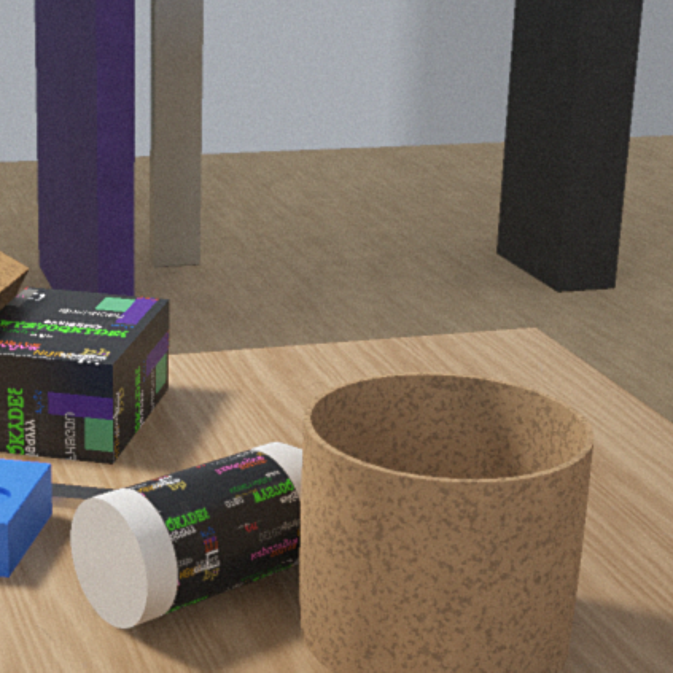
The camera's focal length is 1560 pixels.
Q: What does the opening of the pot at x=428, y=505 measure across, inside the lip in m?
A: 0.109
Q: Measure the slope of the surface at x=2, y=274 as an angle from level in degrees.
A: 27
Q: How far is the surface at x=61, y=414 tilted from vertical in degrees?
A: 0
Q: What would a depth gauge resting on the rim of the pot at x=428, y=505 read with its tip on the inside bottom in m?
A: 0.090
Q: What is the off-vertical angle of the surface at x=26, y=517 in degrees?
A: 0
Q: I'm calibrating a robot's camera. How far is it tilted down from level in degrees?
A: 19
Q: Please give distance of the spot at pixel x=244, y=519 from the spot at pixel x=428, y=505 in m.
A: 0.106
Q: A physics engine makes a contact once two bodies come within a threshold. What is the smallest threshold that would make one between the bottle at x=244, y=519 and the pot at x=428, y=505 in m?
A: 0.004
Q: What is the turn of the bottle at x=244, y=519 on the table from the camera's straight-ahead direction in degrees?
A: 47
